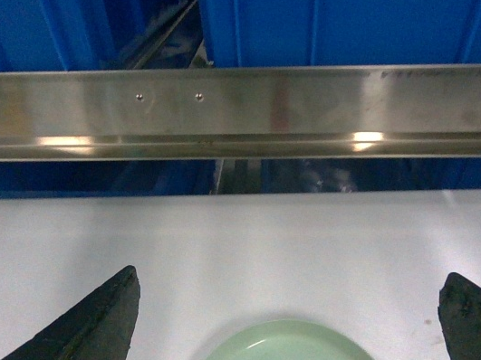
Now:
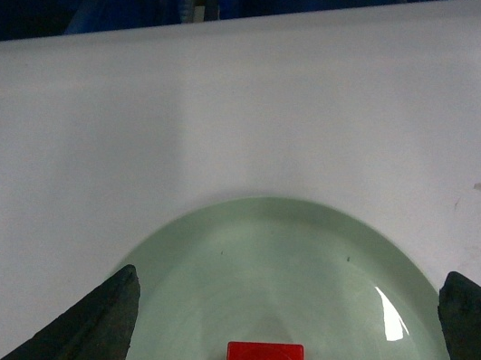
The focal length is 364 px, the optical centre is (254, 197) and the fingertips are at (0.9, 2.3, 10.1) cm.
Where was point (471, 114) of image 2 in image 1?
[426, 269]
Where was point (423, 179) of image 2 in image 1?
[392, 314]
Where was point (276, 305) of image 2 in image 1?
out of view
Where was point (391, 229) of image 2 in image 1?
[371, 346]
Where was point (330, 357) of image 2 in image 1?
out of view
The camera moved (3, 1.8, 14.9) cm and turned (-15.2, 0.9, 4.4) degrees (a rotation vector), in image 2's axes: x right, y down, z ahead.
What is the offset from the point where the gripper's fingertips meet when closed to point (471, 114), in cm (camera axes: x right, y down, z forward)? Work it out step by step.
In image 1: (426, 269)
Lens distortion: small
Without the rotation = (426, 269) rotated by (15.2, -0.9, -4.4) degrees = (418, 159)
Disparity in x = 418 - 471 = -53 px
Pixels from centre = 418 - 254 = 164 px
Depth = (focal length × move right - pixels from centre × move ahead) / disparity = (364 × 3 - 164 × 14.9) / (-53) = (1092 - 2443.6) / (-53) = -1351.6 / (-53) = 25.5 cm
Right of the camera = (x - centre x) × depth / focal length = (471 - 254) × 25.5 / 364 = 15.2 cm
Down from the camera = (y - centre y) × depth / focal length = (114 - 197) × 25.5 / 364 = -5.8 cm
Offset = (right, down, depth) - fingertips = (15.2, -5.8, 25.5) - (0.9, 2.3, 10.1) = (14.3, -8.1, 15.4) cm
Would closing now pinch that exact spot? no
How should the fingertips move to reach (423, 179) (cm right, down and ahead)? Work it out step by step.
In image 1: (392, 314)
Lens distortion: small
Without the rotation = (392, 314) rotated by (15.2, -0.9, -4.4) degrees = (384, 203)
Disparity in x = 384 - 423 = -39 px
Pixels from centre = 384 - 254 = 130 px
Depth = (focal length × move right - pixels from centre × move ahead) / disparity = (364 × 3 - 130 × 14.9) / (-39) = (1092 - 1937) / (-39) = -845 / (-39) = 21.7 cm
Right of the camera = (x - centre x) × depth / focal length = (423 - 254) × 21.7 / 364 = 10.1 cm
Down from the camera = (y - centre y) × depth / focal length = (179 - 197) × 21.7 / 364 = -1.1 cm
Offset = (right, down, depth) - fingertips = (10.1, -1.1, 21.7) - (0.9, 2.3, 10.1) = (9.2, -3.4, 11.6) cm
Would closing now pinch that exact spot? no
